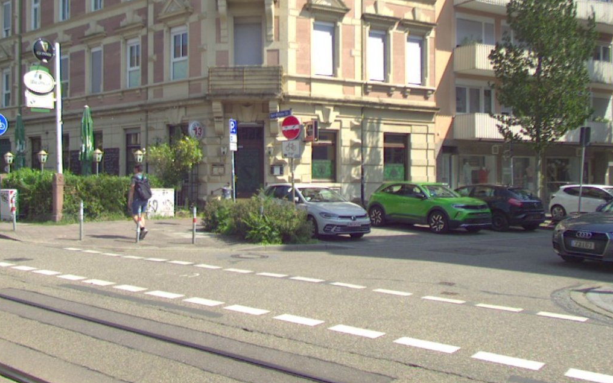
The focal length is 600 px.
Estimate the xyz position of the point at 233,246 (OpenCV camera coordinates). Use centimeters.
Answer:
(-169, 125, 1383)

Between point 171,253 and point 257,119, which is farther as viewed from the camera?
point 257,119

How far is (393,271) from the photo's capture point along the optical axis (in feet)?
34.9

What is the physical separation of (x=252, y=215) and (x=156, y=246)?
7.73 feet

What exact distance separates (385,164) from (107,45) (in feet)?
42.4

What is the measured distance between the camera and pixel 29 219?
1845cm

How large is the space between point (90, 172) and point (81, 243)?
9.34m

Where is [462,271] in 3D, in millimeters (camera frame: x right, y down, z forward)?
(2612, 1307, 10813)

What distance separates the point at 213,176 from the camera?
2189 cm

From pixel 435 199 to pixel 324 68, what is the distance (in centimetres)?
692

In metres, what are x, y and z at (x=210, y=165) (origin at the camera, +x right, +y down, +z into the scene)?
(-3.52, -0.92, 21.89)

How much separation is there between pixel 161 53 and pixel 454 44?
1244 cm

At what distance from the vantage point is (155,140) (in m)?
23.0

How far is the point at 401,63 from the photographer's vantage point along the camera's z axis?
25.1 meters

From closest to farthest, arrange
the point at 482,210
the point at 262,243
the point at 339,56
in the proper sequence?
the point at 262,243, the point at 482,210, the point at 339,56

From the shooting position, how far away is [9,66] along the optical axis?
2988 cm

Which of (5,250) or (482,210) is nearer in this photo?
(5,250)

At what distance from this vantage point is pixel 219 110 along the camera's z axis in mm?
21010

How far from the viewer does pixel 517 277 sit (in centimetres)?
1032

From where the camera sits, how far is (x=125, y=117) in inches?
971

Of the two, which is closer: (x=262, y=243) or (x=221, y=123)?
(x=262, y=243)

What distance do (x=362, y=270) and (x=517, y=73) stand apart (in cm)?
1630

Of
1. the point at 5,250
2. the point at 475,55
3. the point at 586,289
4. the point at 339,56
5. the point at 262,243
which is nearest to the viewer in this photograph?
the point at 586,289
